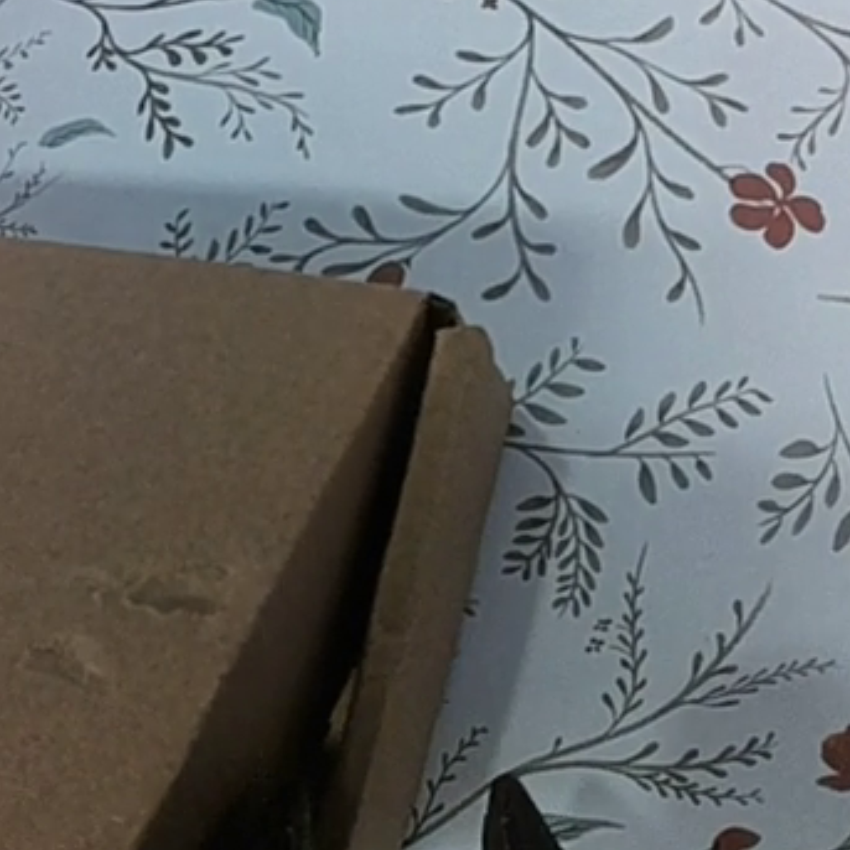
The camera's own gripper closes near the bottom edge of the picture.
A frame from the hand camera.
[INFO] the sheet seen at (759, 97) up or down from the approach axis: up
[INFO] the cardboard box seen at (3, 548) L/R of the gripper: left
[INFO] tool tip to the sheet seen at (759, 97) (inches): 5.8
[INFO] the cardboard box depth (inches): 3.4
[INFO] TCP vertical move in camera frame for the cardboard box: up
